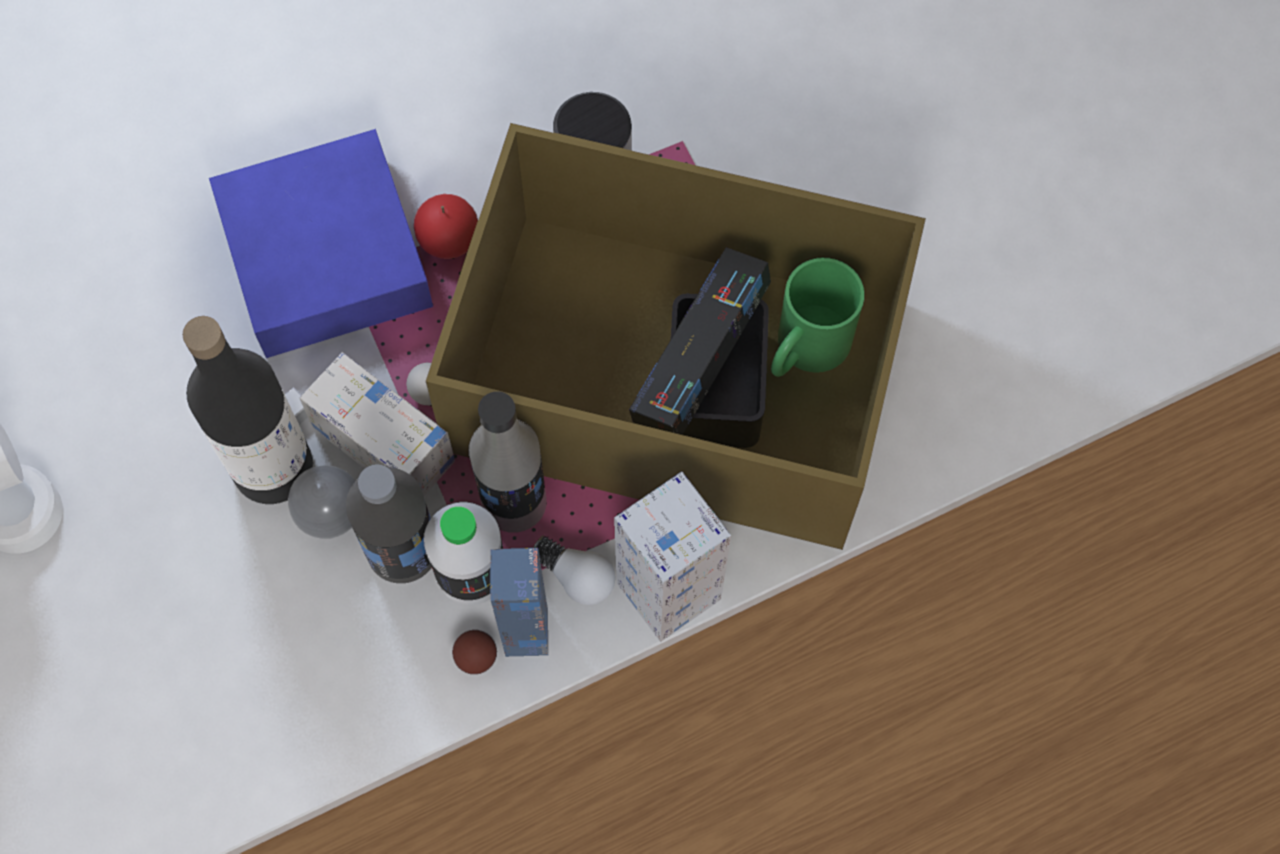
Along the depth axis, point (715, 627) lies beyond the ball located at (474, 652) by 0.84 m.
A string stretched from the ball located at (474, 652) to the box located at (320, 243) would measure 0.42 m.
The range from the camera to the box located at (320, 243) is 1.73 m.
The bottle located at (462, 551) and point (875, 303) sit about 0.49 m from each other.
